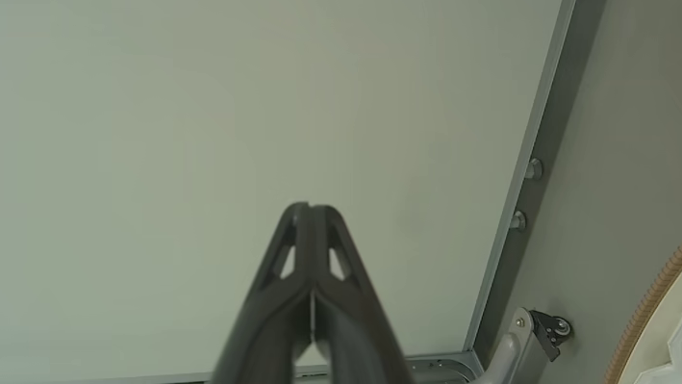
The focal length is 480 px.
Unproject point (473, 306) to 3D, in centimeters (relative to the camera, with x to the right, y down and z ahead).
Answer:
(24.6, 21.4, 91.1)

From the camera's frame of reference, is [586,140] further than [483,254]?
No

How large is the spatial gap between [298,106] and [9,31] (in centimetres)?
37.1

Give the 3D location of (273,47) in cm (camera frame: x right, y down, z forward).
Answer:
(-8.6, -18.6, 59.8)

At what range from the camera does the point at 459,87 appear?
0.671m

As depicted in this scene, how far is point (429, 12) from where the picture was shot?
61.0 centimetres

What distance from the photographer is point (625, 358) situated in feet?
1.533

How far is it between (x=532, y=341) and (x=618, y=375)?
1.290 ft

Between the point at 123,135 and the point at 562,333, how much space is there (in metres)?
0.708

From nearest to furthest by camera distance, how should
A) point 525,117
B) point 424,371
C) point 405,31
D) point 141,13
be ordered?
point 141,13 → point 405,31 → point 525,117 → point 424,371

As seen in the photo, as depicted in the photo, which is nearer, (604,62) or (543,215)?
(604,62)

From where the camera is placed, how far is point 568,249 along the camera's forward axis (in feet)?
2.522

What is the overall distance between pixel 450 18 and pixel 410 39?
0.057 m

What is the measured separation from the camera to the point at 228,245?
0.744m

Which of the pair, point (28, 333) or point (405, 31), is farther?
point (28, 333)

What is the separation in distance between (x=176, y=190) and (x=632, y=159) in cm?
61.8

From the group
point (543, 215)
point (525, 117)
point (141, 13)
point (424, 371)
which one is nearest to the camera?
point (141, 13)

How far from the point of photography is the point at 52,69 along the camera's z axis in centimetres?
55.5

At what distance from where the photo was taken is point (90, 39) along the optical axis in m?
0.549

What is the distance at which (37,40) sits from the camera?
53.5 cm

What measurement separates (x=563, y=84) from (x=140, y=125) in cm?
62.4

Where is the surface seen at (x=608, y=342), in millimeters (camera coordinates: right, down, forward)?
(372, 209, 693)

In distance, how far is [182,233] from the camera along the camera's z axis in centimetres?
71.6
